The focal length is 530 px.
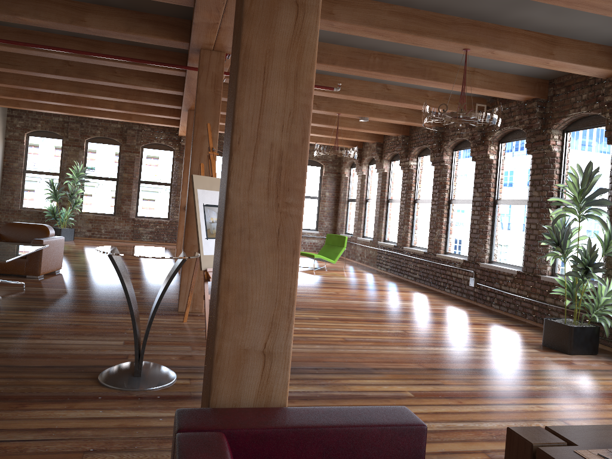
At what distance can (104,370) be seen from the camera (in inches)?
149

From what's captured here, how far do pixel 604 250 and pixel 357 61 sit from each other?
3.57 metres

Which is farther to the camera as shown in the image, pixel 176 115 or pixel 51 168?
pixel 51 168

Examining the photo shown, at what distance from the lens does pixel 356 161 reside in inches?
574

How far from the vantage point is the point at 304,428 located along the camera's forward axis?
5.71 feet

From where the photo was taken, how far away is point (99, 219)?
1460 centimetres

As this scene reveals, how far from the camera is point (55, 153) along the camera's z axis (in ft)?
47.5

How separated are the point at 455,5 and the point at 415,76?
1773mm

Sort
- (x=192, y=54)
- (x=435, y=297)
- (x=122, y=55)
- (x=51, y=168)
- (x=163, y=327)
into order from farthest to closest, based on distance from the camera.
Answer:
(x=51, y=168) → (x=435, y=297) → (x=122, y=55) → (x=192, y=54) → (x=163, y=327)

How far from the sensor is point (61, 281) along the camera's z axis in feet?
24.6

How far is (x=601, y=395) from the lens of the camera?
14.2 ft

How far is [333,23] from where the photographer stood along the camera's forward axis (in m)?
5.11

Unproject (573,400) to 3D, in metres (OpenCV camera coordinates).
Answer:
(2.10, 1.53, 4.15)

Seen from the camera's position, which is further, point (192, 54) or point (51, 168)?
point (51, 168)

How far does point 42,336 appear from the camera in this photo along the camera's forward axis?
4.68 metres

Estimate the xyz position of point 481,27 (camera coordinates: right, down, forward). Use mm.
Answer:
(1800, -1825, 5434)

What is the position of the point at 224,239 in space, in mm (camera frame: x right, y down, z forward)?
(-292, 125, 1895)

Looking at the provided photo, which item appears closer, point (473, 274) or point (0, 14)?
point (0, 14)

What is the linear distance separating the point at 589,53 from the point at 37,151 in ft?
44.2

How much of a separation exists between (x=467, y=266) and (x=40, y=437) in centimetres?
750

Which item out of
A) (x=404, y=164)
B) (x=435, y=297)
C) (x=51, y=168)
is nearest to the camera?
(x=435, y=297)

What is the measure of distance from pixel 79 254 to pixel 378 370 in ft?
27.4

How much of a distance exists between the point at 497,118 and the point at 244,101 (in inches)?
158
